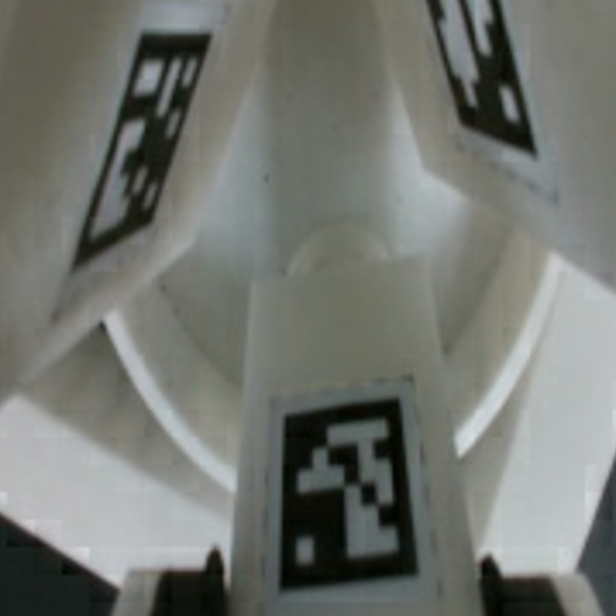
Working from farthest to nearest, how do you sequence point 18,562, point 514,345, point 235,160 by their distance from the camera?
1. point 18,562
2. point 235,160
3. point 514,345

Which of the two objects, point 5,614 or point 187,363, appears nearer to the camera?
point 187,363

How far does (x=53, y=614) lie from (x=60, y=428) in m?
0.068

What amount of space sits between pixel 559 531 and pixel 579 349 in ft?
0.080

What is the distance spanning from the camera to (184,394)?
12.7 cm

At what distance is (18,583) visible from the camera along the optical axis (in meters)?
0.177

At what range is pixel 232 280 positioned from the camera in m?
0.136

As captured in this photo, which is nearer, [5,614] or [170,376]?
[170,376]

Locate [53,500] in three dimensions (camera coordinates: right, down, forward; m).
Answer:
(-0.061, 0.026, 0.132)

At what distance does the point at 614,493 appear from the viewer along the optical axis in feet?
0.480

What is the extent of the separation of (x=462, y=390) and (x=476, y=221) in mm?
22

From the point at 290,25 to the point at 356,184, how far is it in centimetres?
2.5

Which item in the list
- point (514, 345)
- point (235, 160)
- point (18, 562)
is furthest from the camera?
point (18, 562)

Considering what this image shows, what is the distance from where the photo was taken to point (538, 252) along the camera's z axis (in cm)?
10.7

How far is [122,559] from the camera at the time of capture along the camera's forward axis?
13.3cm

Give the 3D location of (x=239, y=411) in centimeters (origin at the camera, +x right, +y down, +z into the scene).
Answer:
(-1.8, 1.5, 13.8)

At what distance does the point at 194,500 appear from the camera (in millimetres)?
127

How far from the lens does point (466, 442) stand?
11.6 cm

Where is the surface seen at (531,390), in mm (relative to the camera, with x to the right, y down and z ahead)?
(46, 10, 112)

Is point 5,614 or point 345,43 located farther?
point 5,614

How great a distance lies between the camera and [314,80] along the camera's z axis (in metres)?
0.125

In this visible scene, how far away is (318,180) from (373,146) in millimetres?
14
